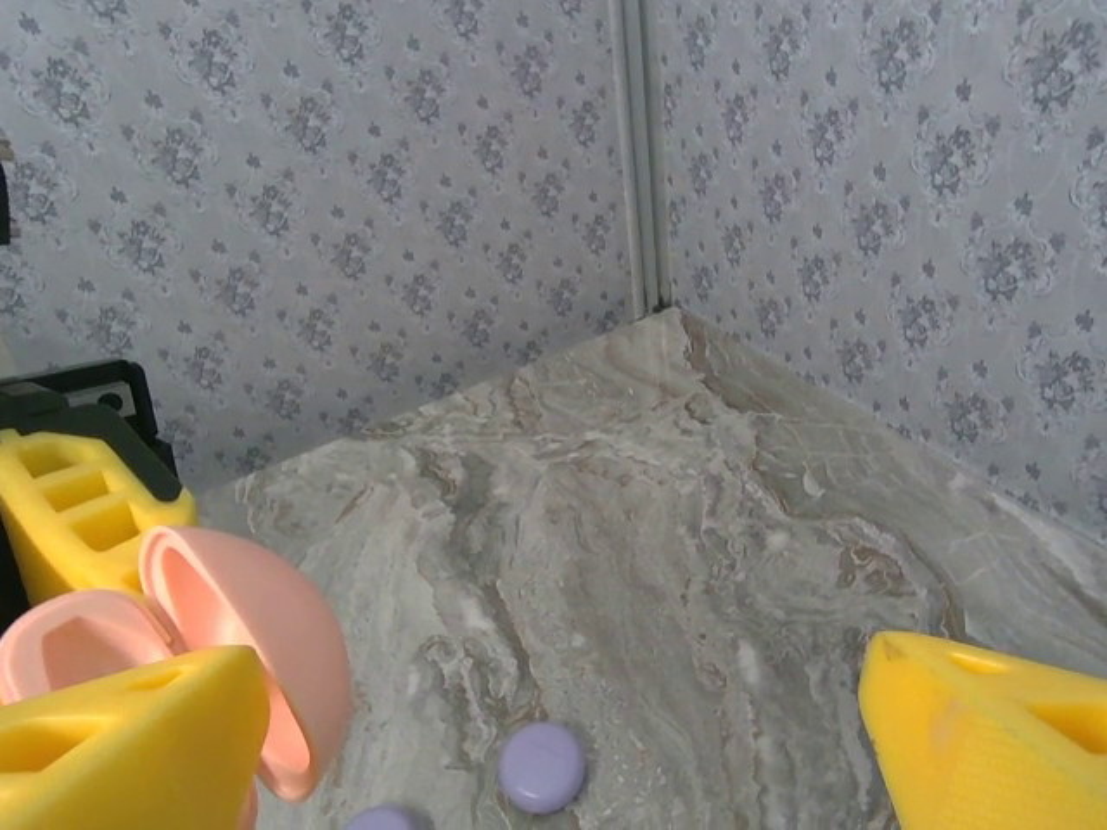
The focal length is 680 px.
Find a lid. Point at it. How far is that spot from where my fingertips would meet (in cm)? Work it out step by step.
Where the fingertips would meet: pixel (563, 671), depth: about 9.3 cm
Lid: pixel (225, 588), depth: about 9.9 cm
Forward = object depth - fingertip depth = 9.9 - 9.3 = 0.6 cm
Right of the fingertips: about -5.0 cm
Down from the fingertips: about -1.0 cm
Total distance = sqrt(forward^2 + right^2 + down^2) = sqrt(0.6^2 + (-5.0)^2 + (-1.0)^2) = 5.1 cm
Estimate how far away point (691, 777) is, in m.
0.383
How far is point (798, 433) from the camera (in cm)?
61.5
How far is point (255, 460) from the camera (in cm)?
75.1
